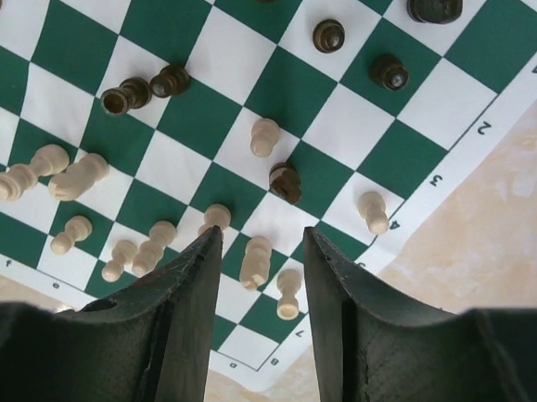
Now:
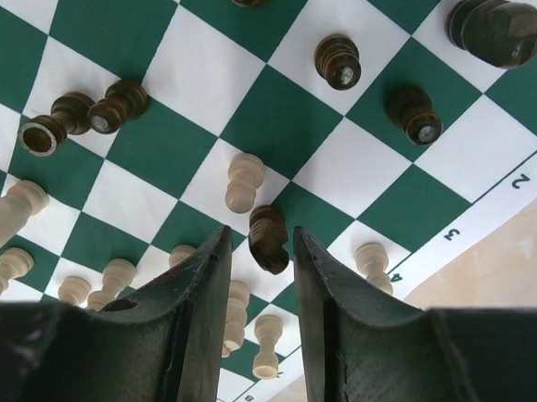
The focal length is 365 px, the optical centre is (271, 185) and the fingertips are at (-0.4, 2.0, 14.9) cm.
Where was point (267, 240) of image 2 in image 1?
[284, 179]
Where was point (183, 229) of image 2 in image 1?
[215, 189]
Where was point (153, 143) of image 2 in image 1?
[193, 114]
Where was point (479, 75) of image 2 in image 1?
[436, 42]
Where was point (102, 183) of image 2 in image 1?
[152, 151]
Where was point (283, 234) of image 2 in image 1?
[297, 179]
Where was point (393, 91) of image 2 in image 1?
[374, 59]
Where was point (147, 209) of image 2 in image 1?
[187, 172]
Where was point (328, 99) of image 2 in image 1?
[325, 69]
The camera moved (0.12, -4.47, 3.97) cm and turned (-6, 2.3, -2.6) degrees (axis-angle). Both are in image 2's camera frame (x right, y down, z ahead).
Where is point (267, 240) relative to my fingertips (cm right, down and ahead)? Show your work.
Same point in image 1: (284, 179)
Lens distortion: small
Without the rotation = (284, 179) rotated by (6, -2.3, 2.6) degrees = (271, 141)
Disparity in y = 141 - 240 = -99 px
Pixels from centre = 141 - 185 = -44 px
Depth = (focal length * move down - pixels from centre * move ahead) / disparity = (365 * (-4.47) - (-44) * 3.97) / (-99) = (-1631.55 - (-174.68)) / (-99) = -1456.87 / (-99) = 14.7 cm
Right of the camera = (x - centre x) * depth / focal length = (267 - 271) * 14.7 / 365 = -0.2 cm
Down from the camera = (y - centre y) * depth / focal length = (240 - 185) * 14.7 / 365 = 2.2 cm
From the fingertips = (right, down, depth) - fingertips = (-0.2, 2.2, 14.7) - (-0.4, 2.0, 14.9) = (0.2, 0.2, -0.2) cm
Between the fingers? yes
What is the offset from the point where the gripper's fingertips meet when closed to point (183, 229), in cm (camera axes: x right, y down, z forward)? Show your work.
Same point in image 1: (215, 189)
Lens distortion: small
Without the rotation = (215, 189) rotated by (6, -2.3, 2.6) degrees = (200, 148)
Disparity in y = 148 - 229 = -81 px
Pixels from centre = 148 - 185 = -37 px
Depth = (focal length * move down - pixels from centre * move ahead) / disparity = (365 * (-4.47) - (-37) * 3.97) / (-81) = (-1631.55 - (-146.89)) / (-81) = -1484.66 / (-81) = 18.3 cm
Right of the camera = (x - centre x) * depth / focal length = (183 - 271) * 18.3 / 365 = -4.4 cm
Down from the camera = (y - centre y) * depth / focal length = (229 - 185) * 18.3 / 365 = 2.2 cm
From the fingertips = (right, down, depth) - fingertips = (-4.4, 2.2, 18.3) - (-0.4, 2.0, 14.9) = (-4.0, 0.2, 3.4) cm
Between the fingers? no
